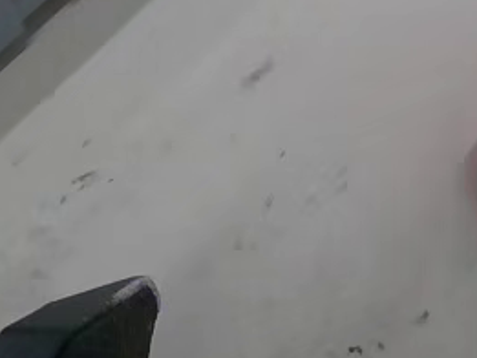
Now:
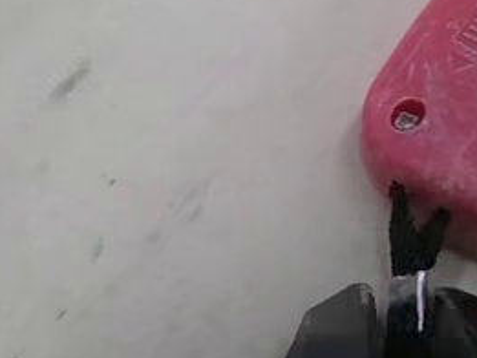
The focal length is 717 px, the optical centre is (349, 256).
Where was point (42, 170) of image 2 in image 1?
[233, 139]
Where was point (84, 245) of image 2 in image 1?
[260, 200]
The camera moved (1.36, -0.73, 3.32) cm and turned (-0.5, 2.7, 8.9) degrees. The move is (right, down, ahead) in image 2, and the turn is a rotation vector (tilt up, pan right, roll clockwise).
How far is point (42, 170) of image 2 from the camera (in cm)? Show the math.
Same point in image 1: (233, 139)
Lens distortion: small
Without the rotation = (233, 139) rotated by (0.5, -2.7, -8.9) degrees = (181, 154)
Parallax in x = 181 - 42 = 139 px
Pixels from centre = 181 - 349 = -168 px
Depth = (focal length · move right - pixels from centre · move ahead) / parallax = (717 · 1.36 - (-168) · 3.32) / 139 = (975.12 - (-557.76)) / 139 = 1532.88 / 139 = 11.0 cm
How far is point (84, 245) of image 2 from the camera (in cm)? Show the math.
Same point in image 1: (260, 200)
Lens distortion: small
Without the rotation = (260, 200) rotated by (0.5, -2.7, -8.9) degrees = (217, 210)
Parallax in x = 217 - 84 = 133 px
Pixels from centre = 217 - 349 = -132 px
Depth = (focal length · move right - pixels from centre · move ahead) / parallax = (717 · 1.36 - (-132) · 3.32) / 133 = (975.12 - (-438.24)) / 133 = 1413.36 / 133 = 10.6 cm
